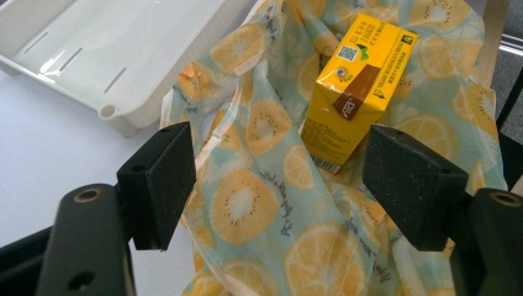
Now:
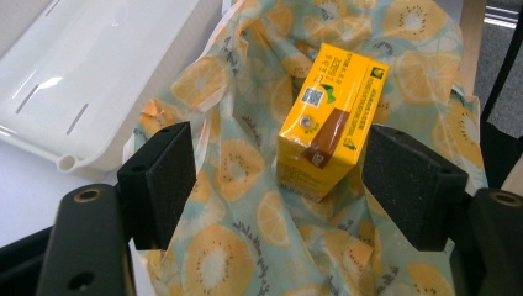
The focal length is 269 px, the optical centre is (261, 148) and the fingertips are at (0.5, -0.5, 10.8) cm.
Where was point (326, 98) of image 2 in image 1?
[360, 55]
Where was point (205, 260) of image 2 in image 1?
[233, 197]
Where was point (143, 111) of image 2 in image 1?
[182, 72]
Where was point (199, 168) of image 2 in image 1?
[230, 124]
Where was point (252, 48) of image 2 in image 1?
[287, 24]
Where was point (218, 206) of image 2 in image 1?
[247, 156]
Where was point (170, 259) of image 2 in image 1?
[195, 206]
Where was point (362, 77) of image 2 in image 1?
[393, 41]
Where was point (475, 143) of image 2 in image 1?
[491, 119]
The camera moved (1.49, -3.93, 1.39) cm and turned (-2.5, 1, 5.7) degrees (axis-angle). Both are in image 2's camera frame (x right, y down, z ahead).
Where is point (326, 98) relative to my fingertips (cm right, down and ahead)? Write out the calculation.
Same point in image 1: (360, 55)
Lens distortion: small
With the camera's turn undone = (360, 55) rotated by (2.5, -1, -5.7) degrees = (346, 33)
Disparity in y = 33 - 98 = -65 px
Pixels from centre = 33 - 148 = -115 px
Depth = (focal length · move down - pixels from centre · move ahead) / disparity = (269 · (-3.93) - (-115) · 1.39) / (-65) = (-1057.17 - (-159.85)) / (-65) = -897.32 / (-65) = 13.8 cm
Right of the camera = (x - centre x) · depth / focal length = (326 - 261) · 13.8 / 269 = 3.3 cm
Down from the camera = (y - centre y) · depth / focal length = (98 - 148) · 13.8 / 269 = -2.6 cm
Offset = (right, down, depth) - fingertips = (3.3, -2.6, 13.8) - (0.5, -0.5, 10.8) = (2.8, -2.1, 3.0) cm
Between the fingers? no
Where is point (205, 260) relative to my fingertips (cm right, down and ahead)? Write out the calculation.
Same point in image 1: (233, 197)
Lens distortion: small
With the camera's turn undone = (233, 197) rotated by (2.5, -1, -5.7) degrees = (233, 188)
Disparity in y = 188 - 260 = -72 px
Pixels from centre = 188 - 148 = 40 px
Depth = (focal length · move down - pixels from centre · move ahead) / disparity = (269 · (-3.93) - 40 · 1.39) / (-72) = (-1057.17 - 55.6) / (-72) = -1112.77 / (-72) = 15.5 cm
Right of the camera = (x - centre x) · depth / focal length = (205 - 261) · 15.5 / 269 = -3.2 cm
Down from the camera = (y - centre y) · depth / focal length = (260 - 148) · 15.5 / 269 = 6.5 cm
Offset = (right, down, depth) - fingertips = (-3.2, 6.5, 15.5) - (0.5, -0.5, 10.8) = (-3.7, 7.0, 4.7) cm
Between the fingers? no
